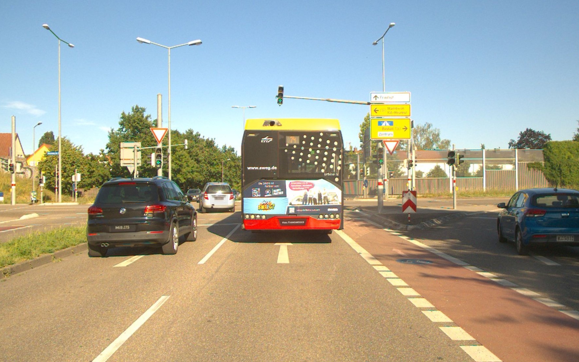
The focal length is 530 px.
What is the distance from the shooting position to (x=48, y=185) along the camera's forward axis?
2550 inches

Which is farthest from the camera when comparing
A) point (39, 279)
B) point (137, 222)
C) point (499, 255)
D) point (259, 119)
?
point (259, 119)

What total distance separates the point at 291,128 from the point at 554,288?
6835 millimetres

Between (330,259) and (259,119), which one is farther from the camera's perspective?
(259,119)

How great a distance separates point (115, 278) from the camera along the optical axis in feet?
29.1

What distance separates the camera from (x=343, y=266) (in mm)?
9781

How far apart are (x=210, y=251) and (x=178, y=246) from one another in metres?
0.96

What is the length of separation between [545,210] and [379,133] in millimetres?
15234

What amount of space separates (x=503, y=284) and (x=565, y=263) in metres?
3.27

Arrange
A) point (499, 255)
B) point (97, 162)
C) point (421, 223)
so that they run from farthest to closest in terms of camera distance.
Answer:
point (97, 162)
point (421, 223)
point (499, 255)

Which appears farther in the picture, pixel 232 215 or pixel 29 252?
pixel 232 215

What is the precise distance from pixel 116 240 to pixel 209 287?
3.61m

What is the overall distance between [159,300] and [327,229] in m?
6.84

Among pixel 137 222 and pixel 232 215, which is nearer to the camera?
pixel 137 222

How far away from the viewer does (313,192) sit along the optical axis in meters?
12.7

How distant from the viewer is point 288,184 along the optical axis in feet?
42.7

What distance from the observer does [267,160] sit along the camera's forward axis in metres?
12.7

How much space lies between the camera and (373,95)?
26.1 metres

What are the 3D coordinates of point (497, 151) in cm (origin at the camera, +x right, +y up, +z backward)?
(2397, 321, -6061)

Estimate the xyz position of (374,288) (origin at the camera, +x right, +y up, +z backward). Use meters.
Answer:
(1.27, -1.52, -7.86)

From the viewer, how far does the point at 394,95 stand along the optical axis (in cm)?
2601

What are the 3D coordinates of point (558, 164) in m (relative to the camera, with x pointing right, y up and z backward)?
(30.94, 1.82, -60.10)

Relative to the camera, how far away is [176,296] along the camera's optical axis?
23.9 ft
